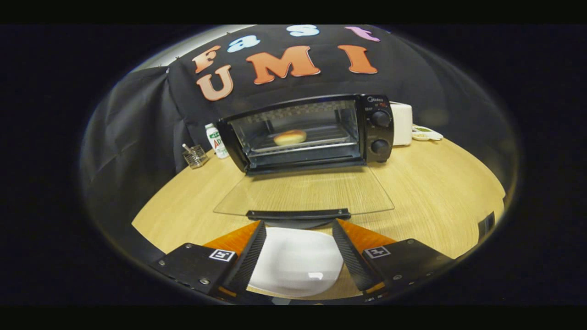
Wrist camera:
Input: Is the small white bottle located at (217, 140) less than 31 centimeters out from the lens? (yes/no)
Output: no
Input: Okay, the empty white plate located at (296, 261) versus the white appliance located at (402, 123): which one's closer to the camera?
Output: empty white plate
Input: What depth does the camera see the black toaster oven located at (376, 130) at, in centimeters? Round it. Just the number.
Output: 25
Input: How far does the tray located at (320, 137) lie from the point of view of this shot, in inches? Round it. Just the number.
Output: 14
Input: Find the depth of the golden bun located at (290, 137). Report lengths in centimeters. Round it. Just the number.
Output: 33
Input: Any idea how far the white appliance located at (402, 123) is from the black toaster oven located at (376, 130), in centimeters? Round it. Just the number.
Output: 19
